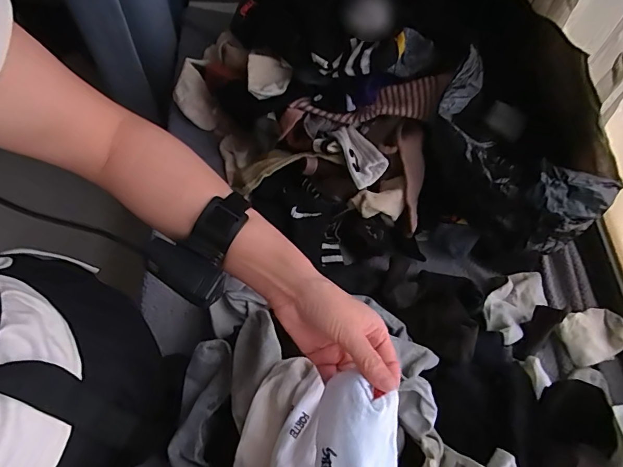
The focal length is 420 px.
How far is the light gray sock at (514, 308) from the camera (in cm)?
62.6
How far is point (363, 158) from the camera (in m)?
0.619
